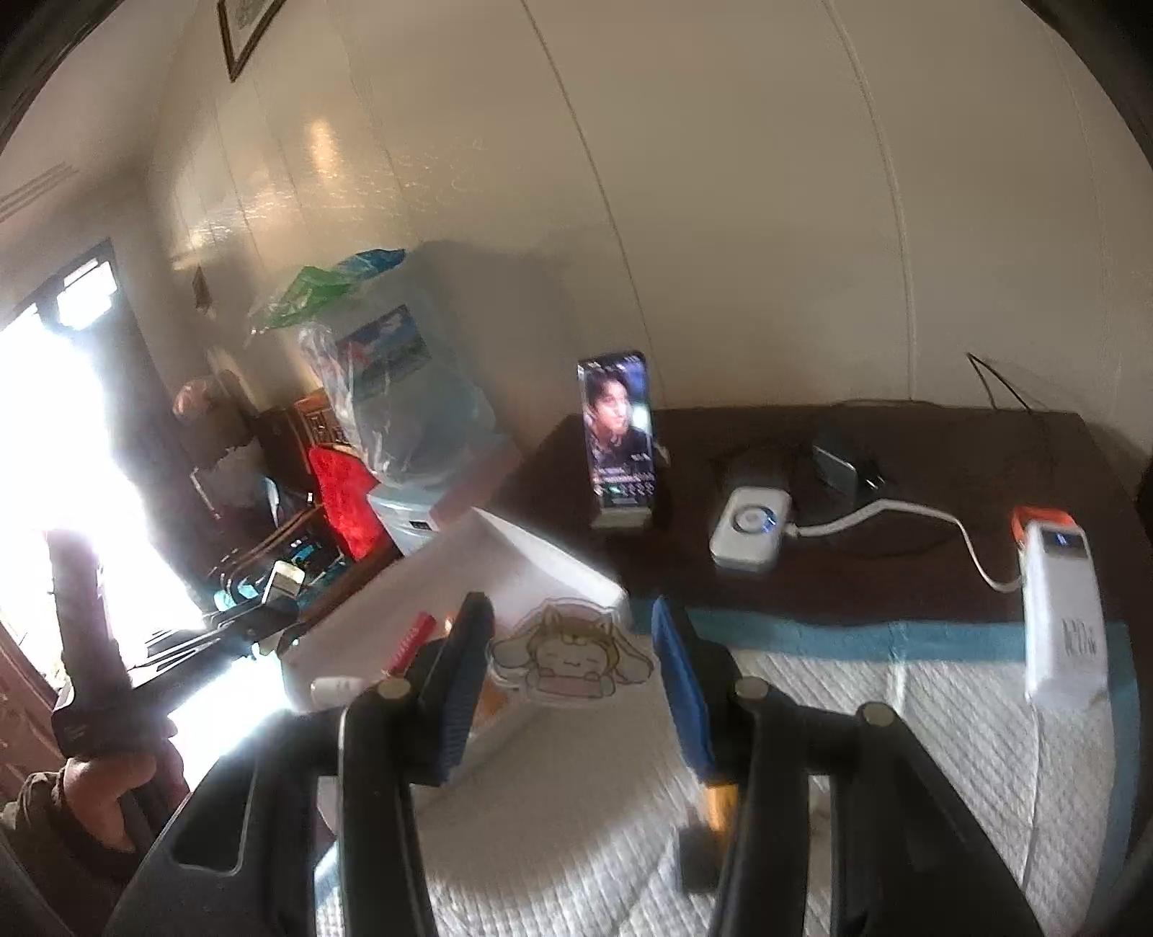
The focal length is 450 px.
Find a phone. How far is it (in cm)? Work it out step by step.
Location: (614, 382)
Edge pixels: (610, 354), (629, 526)
Size in the image = √((629 - 610)² + (526 - 354)²) = 173 px
Physical size ≈ 18.0 cm
Depth = focal length × physical size / size in the image = 450 × 18.0 / 173 = 46.8 cm
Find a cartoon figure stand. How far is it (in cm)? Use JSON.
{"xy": [566, 659], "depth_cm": 11.4}
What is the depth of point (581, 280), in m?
0.644
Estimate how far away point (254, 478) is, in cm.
165.4
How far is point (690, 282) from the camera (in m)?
0.563
